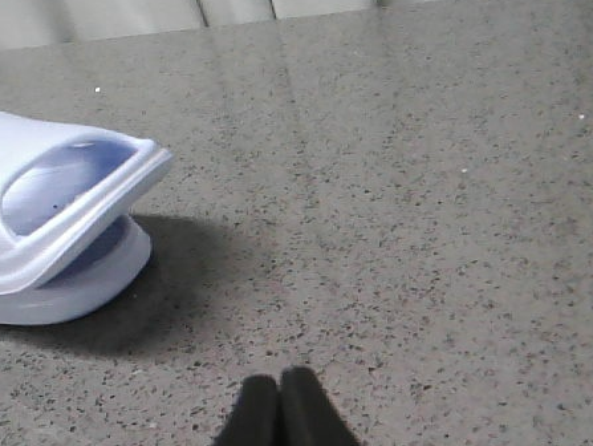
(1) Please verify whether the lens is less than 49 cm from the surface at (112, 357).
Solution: yes
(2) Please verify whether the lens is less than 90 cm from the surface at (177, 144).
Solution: yes
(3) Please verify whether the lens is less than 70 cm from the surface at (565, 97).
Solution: yes
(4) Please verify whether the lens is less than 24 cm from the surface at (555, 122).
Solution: no
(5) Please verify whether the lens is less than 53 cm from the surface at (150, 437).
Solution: yes
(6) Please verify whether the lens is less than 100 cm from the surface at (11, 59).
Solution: yes
